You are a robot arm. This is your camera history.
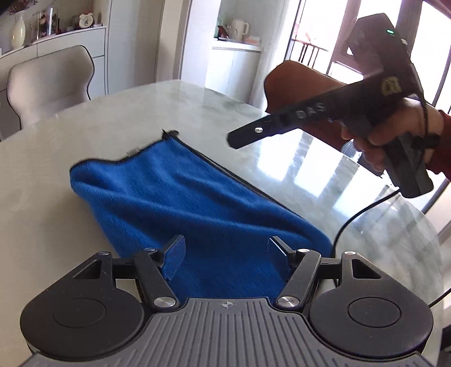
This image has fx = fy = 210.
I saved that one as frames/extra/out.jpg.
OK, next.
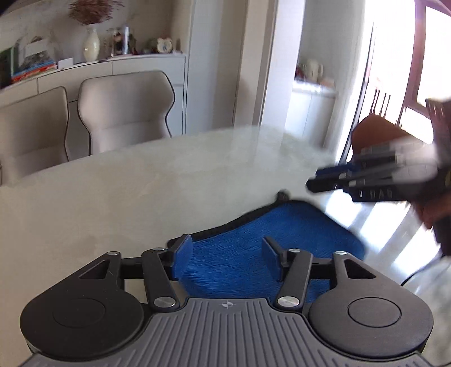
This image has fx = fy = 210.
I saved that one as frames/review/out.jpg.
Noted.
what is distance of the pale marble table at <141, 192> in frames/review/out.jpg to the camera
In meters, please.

0.276

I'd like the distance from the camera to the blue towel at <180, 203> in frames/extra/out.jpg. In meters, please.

0.209

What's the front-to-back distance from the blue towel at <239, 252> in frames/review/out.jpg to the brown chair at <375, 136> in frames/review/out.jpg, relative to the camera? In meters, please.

0.444

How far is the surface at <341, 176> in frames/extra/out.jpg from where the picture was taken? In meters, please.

0.306

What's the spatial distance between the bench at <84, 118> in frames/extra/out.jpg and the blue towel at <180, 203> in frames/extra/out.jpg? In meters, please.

0.290

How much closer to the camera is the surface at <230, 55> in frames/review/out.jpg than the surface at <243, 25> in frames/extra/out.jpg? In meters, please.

0.592

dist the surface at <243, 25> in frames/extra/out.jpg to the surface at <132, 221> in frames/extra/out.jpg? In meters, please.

2.359

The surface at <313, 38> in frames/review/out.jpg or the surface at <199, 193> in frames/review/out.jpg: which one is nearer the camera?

surface at <199, 193> in frames/review/out.jpg

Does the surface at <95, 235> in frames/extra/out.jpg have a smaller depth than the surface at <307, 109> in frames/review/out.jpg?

Yes

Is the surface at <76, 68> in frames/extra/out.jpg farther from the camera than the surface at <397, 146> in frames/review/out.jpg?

Yes

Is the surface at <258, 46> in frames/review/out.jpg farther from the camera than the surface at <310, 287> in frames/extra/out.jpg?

Yes

